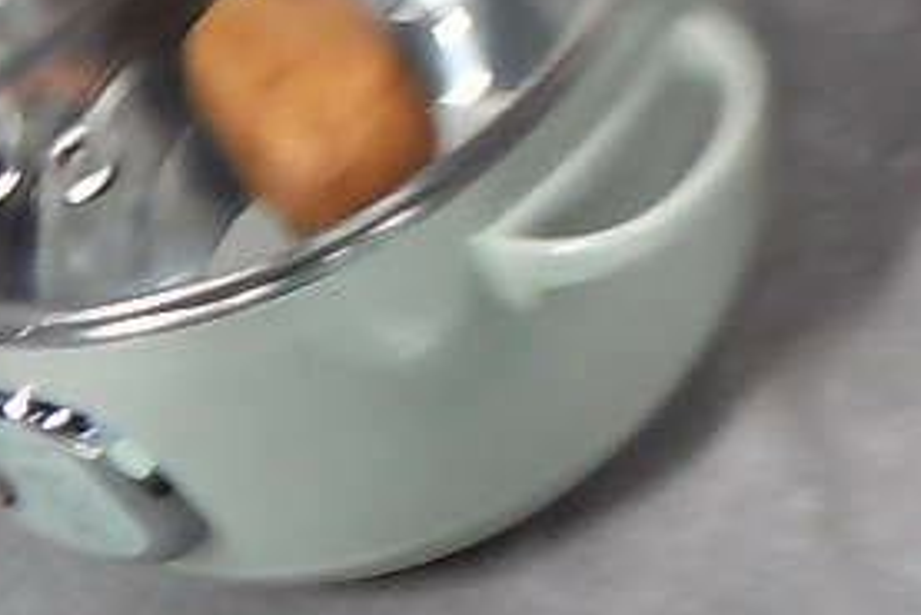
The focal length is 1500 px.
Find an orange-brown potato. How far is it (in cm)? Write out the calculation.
Location: (300, 81)
Edges: (221, 145), (393, 42)
Apparent size = √((393 − 221)² + (145 − 42)²) = 200 px
True size ≈ 5.4 cm
Distance = focal length × true size ÷ apparent size = 1500 × 5.4 ÷ 200 = 40.5 cm
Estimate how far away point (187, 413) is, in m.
0.331
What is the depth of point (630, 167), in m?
0.336
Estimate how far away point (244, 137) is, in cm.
39.9
